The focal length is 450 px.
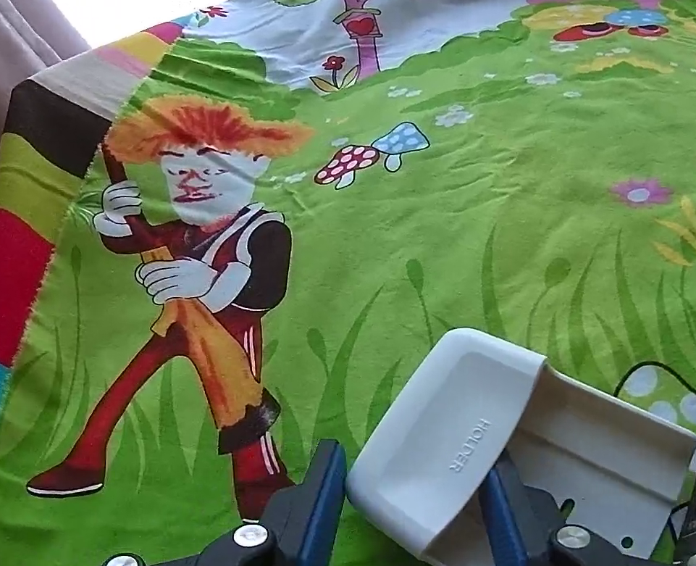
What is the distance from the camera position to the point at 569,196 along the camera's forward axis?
0.169m

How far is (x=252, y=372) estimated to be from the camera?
179 millimetres

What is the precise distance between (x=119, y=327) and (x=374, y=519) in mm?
150

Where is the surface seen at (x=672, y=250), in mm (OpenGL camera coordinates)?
(120, 16, -136)

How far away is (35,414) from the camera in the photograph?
0.499ft

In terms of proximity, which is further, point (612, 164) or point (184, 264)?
point (184, 264)

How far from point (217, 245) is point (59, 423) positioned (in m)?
0.120

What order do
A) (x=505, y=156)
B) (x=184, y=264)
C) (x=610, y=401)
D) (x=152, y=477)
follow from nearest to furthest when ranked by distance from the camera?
(x=610, y=401) < (x=152, y=477) < (x=505, y=156) < (x=184, y=264)

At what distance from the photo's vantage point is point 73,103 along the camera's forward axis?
0.220m

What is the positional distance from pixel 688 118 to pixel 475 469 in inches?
8.30

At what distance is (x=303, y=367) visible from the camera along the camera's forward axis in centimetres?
17.1

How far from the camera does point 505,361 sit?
4.54 inches

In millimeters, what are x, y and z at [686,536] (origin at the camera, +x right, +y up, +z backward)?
(85, -63, -75)

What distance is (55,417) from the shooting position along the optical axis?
0.515ft

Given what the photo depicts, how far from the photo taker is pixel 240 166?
0.879 feet

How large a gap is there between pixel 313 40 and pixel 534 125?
0.229 metres

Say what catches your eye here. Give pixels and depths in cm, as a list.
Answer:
- cloth (526,181): 18.3 cm
- white holder (453,448): 10.7 cm

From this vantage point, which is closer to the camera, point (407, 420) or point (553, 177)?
point (407, 420)
